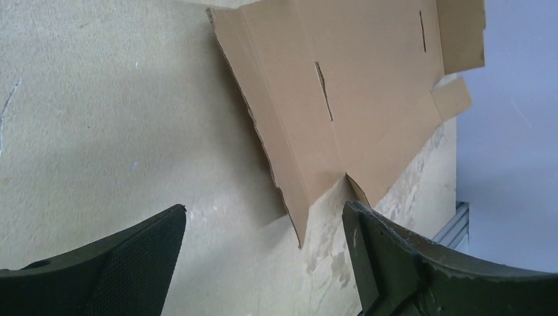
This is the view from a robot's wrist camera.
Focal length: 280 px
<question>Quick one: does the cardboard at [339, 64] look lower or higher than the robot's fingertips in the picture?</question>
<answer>higher</answer>
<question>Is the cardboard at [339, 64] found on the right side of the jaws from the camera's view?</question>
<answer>yes</answer>
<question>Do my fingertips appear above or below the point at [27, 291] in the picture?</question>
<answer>above</answer>
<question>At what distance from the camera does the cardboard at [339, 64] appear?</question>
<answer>29.2 cm</answer>
